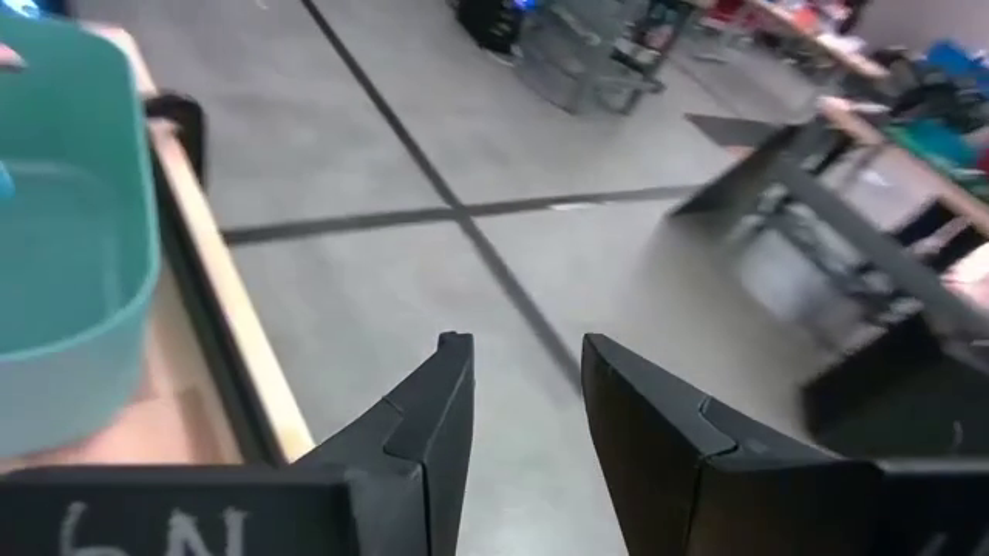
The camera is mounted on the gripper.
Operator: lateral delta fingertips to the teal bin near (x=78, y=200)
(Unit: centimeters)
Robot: Left: 33.3 centimeters
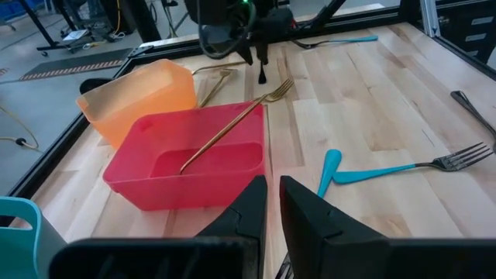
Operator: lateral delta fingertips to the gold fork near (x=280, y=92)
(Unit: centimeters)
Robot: Right: 4.4 centimeters
